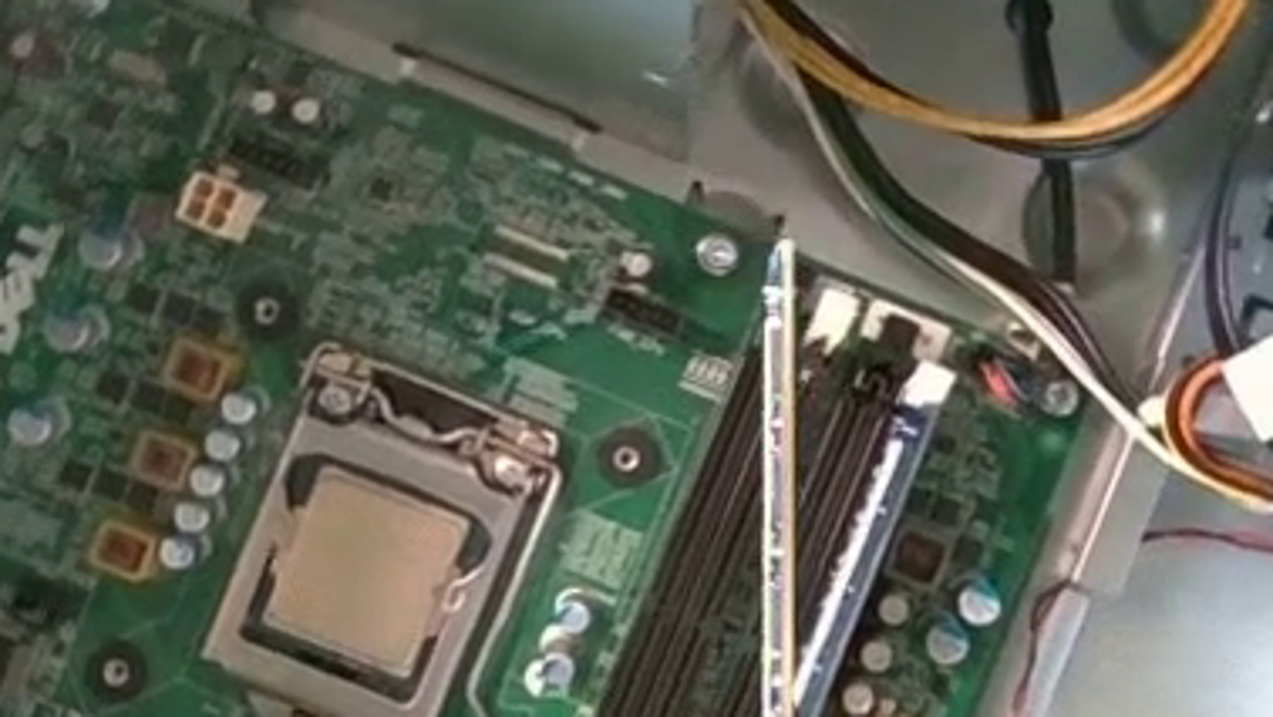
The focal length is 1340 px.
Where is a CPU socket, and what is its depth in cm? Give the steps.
Location: (375, 587)
Opposite edges: (258, 519), (507, 612)
Size in pixels = √((507 − 258)² + (612 − 519)²) = 266 px
Actual size ≈ 5.0 cm
Distance from the camera = focal length × actual size ÷ size in pixels = 1340 × 5.0 ÷ 266 = 25.2 cm
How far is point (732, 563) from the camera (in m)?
0.254
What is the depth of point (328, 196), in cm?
25.9
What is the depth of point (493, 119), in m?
0.262
